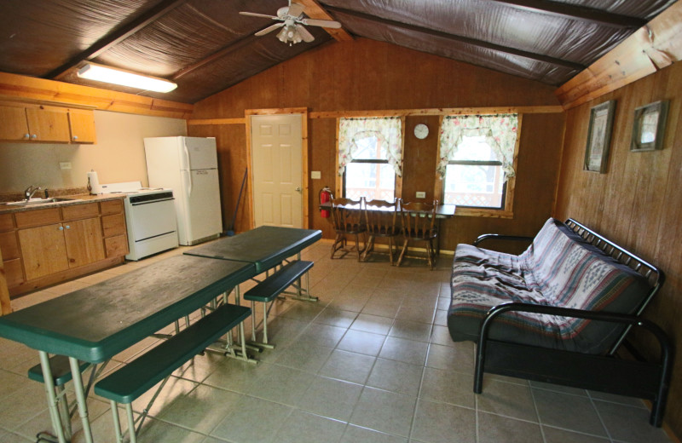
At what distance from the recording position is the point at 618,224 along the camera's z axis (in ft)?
8.16

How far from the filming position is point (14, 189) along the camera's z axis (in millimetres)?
3797

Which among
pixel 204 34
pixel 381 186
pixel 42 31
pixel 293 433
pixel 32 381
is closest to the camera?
pixel 293 433

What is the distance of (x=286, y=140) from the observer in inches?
215

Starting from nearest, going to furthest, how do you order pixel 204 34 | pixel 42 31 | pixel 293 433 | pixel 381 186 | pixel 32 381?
1. pixel 293 433
2. pixel 32 381
3. pixel 42 31
4. pixel 204 34
5. pixel 381 186

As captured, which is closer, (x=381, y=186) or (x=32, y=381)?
(x=32, y=381)

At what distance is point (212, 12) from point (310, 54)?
185 cm

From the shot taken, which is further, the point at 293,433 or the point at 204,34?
the point at 204,34

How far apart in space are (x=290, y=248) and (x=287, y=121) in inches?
131

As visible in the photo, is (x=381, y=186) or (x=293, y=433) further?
(x=381, y=186)

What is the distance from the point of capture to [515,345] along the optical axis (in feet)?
6.48

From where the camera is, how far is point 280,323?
2.93 meters

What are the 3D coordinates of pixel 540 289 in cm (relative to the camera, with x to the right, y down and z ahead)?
(158, 53, 269)

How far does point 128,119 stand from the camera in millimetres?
4969

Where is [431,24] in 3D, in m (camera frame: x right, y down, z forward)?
(0.89, -1.93, 3.33)

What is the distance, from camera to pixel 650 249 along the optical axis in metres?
2.05

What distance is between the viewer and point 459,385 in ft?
7.09

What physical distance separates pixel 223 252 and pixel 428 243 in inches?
112

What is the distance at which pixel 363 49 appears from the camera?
4852 millimetres

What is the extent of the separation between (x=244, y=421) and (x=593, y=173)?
3.39 meters

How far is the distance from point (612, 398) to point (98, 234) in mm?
5065

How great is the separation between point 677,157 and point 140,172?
5.97 m

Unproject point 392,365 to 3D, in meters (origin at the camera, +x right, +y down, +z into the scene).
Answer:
(0.36, 1.00, 2.36)
